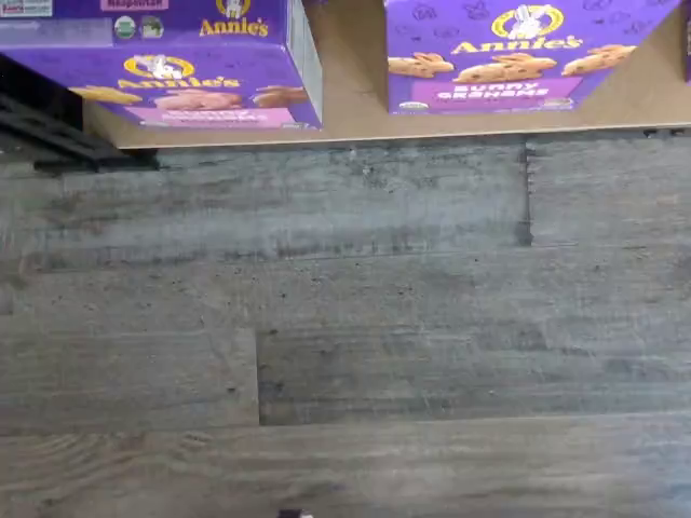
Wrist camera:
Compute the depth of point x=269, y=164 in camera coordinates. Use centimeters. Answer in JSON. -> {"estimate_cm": 57.1}
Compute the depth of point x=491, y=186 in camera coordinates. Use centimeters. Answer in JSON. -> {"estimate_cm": 55.8}
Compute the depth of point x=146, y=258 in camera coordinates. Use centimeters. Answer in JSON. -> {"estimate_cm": 57.4}
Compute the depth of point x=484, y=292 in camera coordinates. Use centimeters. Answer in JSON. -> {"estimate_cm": 55.4}
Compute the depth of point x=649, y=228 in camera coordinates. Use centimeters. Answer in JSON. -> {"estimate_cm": 54.8}
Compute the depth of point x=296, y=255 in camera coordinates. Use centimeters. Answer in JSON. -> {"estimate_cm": 56.6}
